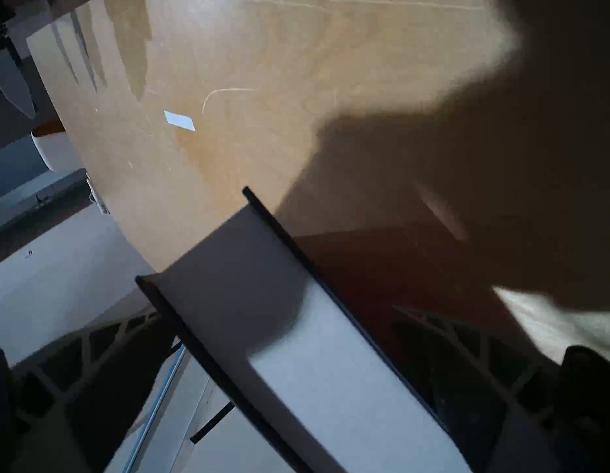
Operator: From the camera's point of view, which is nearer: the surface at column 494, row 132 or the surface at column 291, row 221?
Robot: surface at column 494, row 132
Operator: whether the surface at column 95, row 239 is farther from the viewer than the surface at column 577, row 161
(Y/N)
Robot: Y
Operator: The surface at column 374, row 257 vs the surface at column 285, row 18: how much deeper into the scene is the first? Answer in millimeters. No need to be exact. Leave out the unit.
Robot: 52
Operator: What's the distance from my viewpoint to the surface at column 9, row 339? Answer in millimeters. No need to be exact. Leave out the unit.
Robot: 1687
